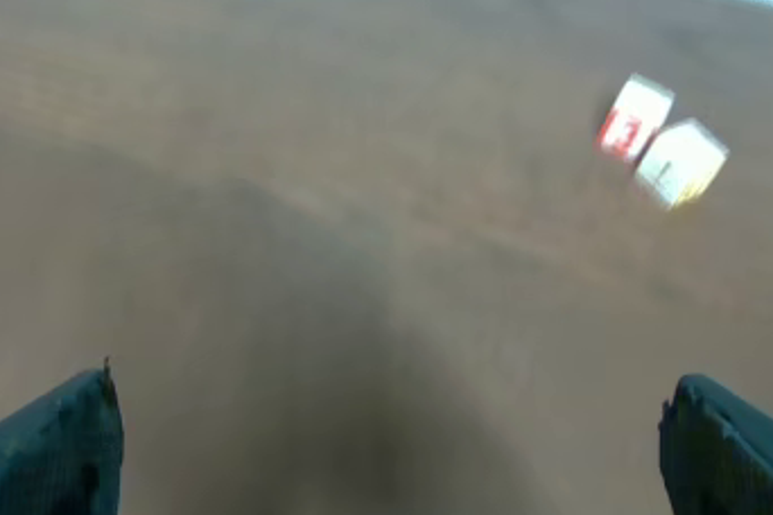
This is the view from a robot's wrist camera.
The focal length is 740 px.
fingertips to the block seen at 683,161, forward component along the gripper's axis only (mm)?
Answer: About 293mm
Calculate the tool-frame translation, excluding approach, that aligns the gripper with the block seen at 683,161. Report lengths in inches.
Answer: 6in to the right / 4in down
